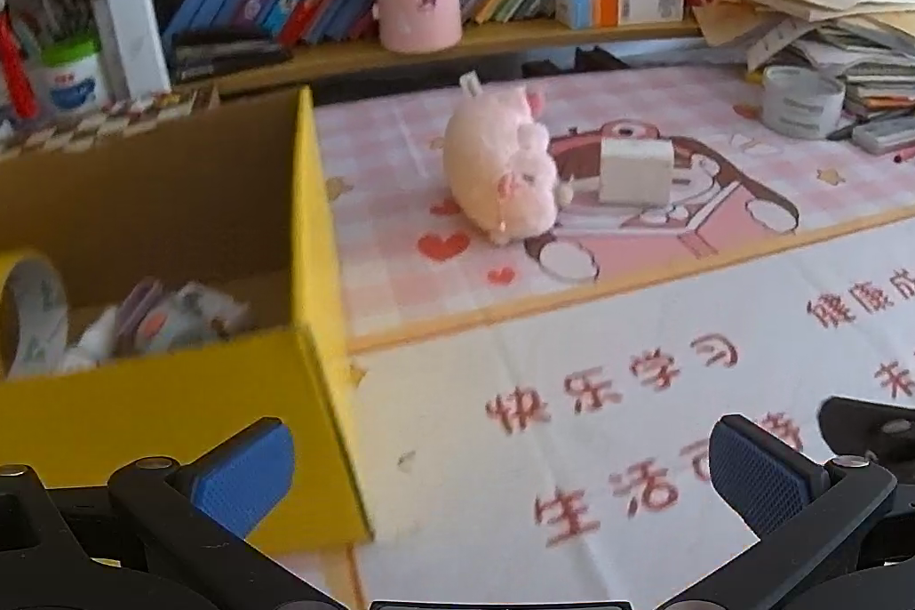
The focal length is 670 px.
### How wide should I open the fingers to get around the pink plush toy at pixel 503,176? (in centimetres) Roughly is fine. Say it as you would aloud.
Seven centimetres.

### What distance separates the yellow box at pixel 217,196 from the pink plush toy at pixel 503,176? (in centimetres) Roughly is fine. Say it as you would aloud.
Seventeen centimetres.

